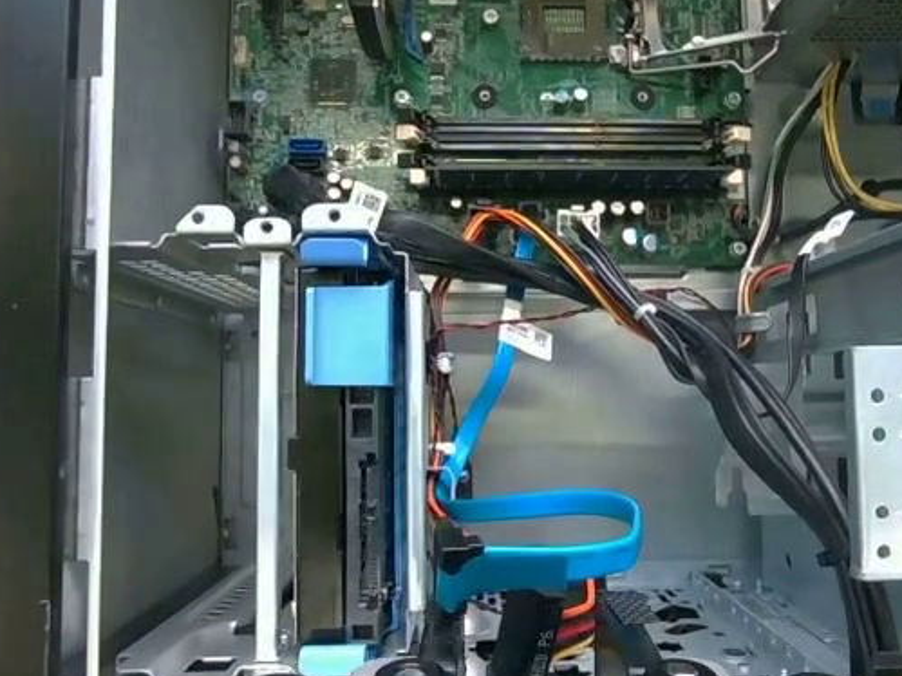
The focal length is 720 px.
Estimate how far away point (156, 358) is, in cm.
26.4
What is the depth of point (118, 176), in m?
0.211
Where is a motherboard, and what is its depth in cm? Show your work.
Location: (452, 58)
Edge pixels: (231, 69), (747, 89)
Size in pixels = √((747 - 231)² + (89 - 69)²) = 516 px
Physical size ≈ 24.5 cm
Distance = focal length · physical size / size in pixels = 720 · 24.5 / 516 = 34.2 cm
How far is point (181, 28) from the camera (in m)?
0.273
